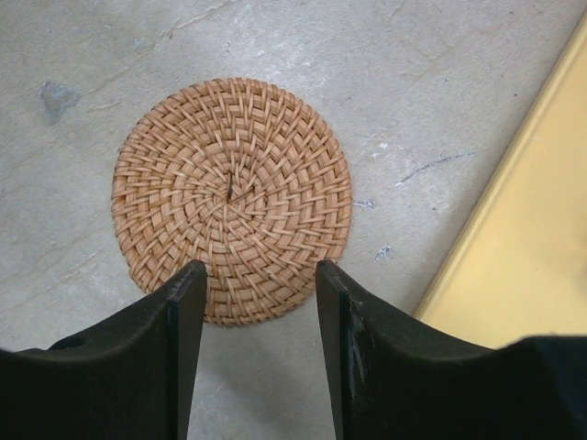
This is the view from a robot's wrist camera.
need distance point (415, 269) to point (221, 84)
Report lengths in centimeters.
11.0
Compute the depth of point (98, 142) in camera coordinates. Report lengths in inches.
6.4
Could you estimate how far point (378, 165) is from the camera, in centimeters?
16.9
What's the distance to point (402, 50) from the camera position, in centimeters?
17.2
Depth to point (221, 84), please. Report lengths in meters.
0.162
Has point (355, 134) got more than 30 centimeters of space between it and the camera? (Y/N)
N
